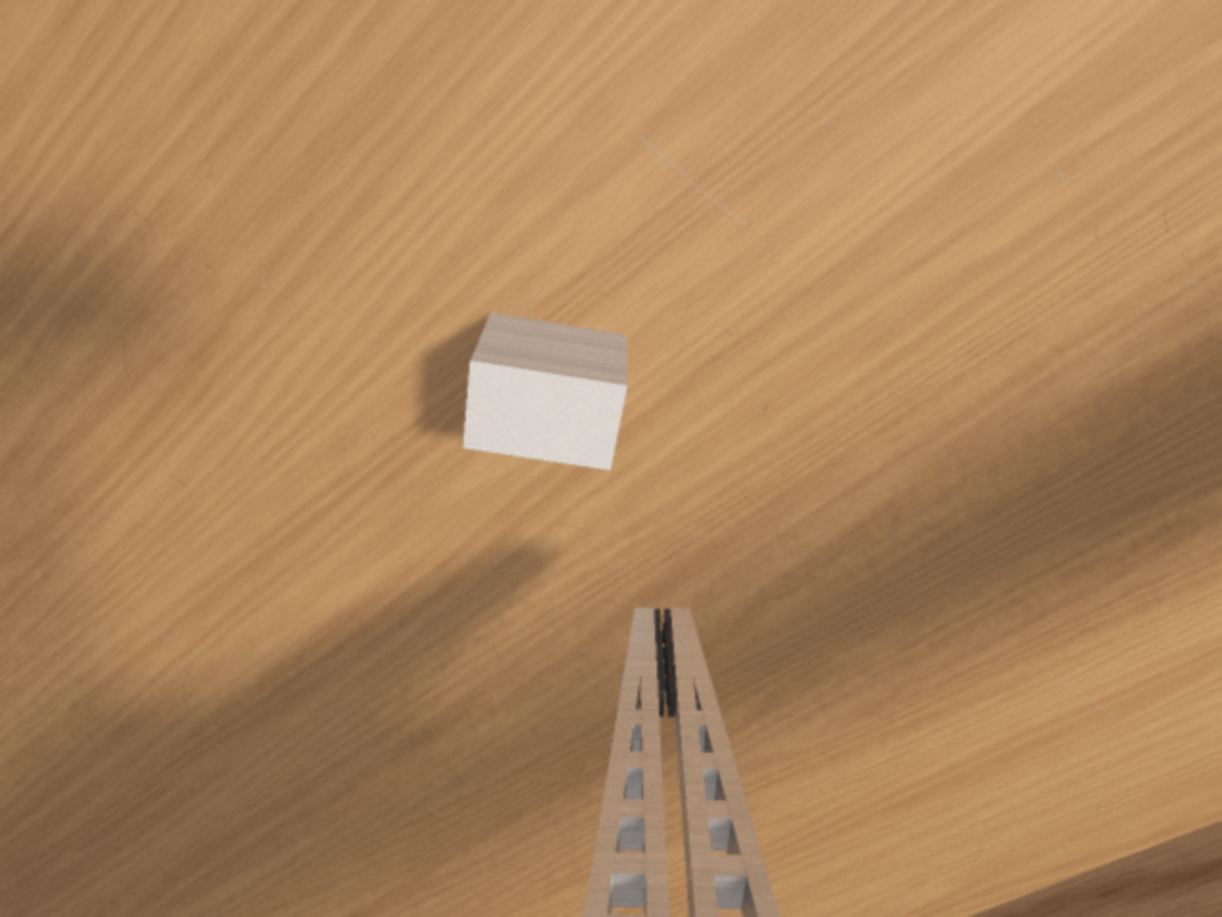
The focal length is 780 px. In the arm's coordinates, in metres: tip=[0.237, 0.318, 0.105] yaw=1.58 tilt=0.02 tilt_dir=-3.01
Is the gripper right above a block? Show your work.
Block: pixel (547, 392)
Going straight down, the gripper lands at: (653, 479)
Offset right in the image ≈ -0.026 m
Offset up in the image ≈ 0.041 m
Image right, in the arm's axes = (cos(yaw), sin(yaw)) = (cos(1.58), sin(1.58)) = (-0.009, 1.000)
Image up, in the arm's axes = (-sin(yaw), cos(yaw)) = (-1.000, -0.009)
Move = offset right · image right + offset up · image up = -0.026 · (-0.009, 1.000) + 0.041 · (-1.000, -0.009) = (-0.041, -0.026) m
New position = tip + move = (0.237, 0.318) + (-0.041, -0.026) = (0.196, 0.292) m
Length of the move = √((-0.041)² + (-0.026)²) = 0.049 m
Lined up (within 0.02 m)? 0.049 ≥ 0.02, so no
